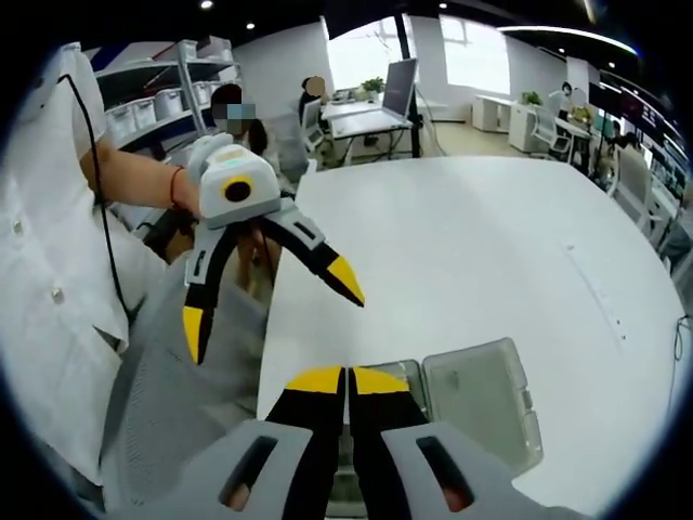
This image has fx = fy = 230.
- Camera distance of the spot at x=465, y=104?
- ~3.41 m
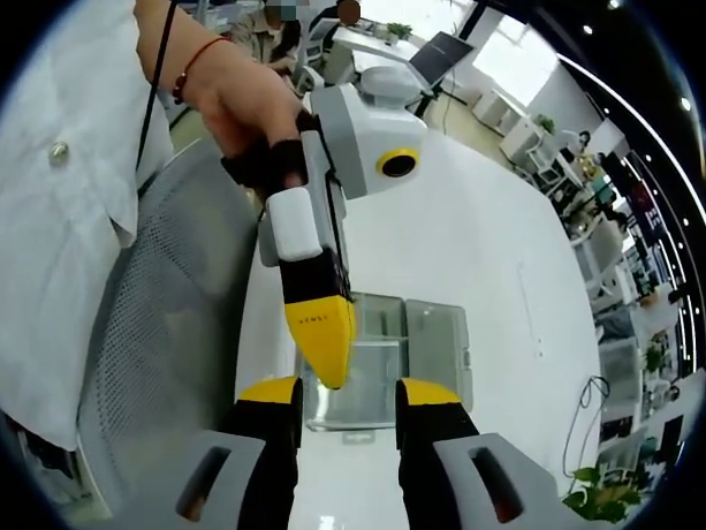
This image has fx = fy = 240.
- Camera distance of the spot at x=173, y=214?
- ~0.19 m
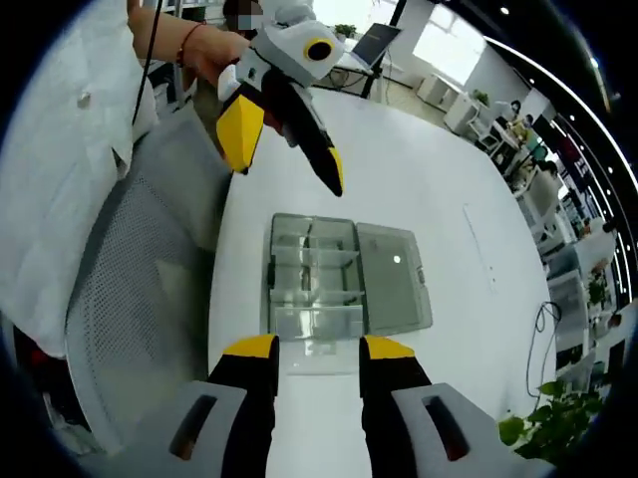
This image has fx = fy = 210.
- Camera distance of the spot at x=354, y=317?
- ~0.25 m
